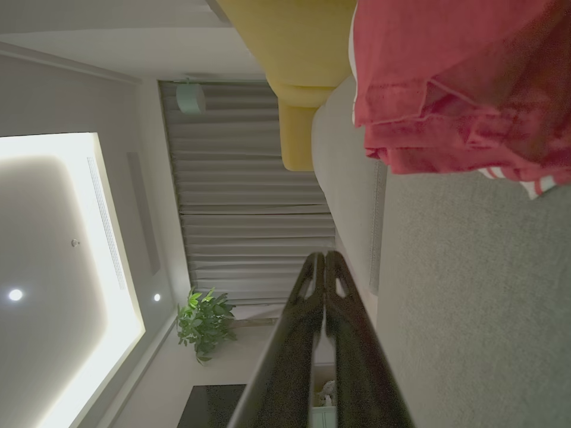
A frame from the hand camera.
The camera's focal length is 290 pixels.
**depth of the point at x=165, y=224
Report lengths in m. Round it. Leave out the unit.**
3.9

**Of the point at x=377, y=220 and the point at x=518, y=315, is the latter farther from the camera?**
no

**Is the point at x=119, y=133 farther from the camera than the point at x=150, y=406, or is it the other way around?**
point at x=119, y=133

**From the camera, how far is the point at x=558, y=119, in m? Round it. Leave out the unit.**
0.1

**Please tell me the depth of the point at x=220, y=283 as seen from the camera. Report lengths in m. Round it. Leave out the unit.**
4.2

